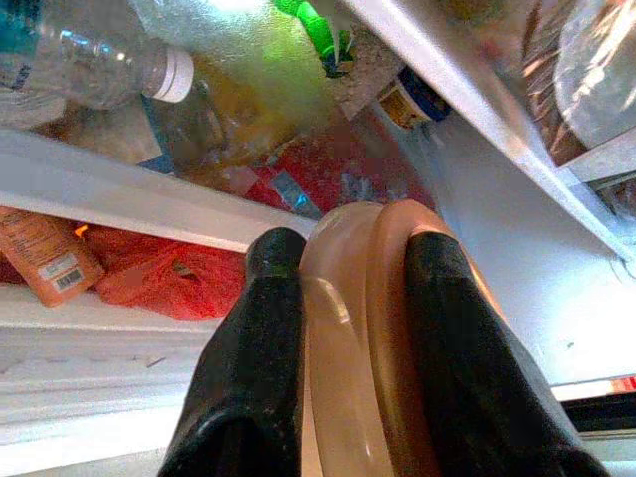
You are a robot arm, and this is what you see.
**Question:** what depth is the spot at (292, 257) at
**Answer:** Approximately 8.6 cm.

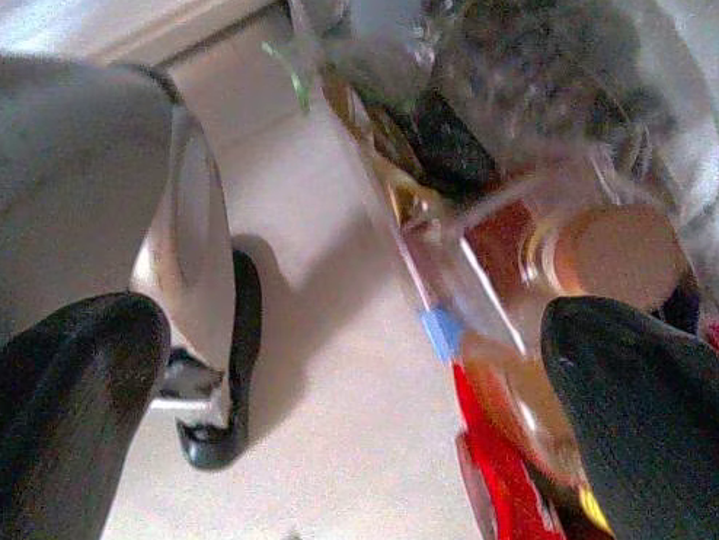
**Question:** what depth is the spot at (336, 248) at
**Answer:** Approximately 59.4 cm.

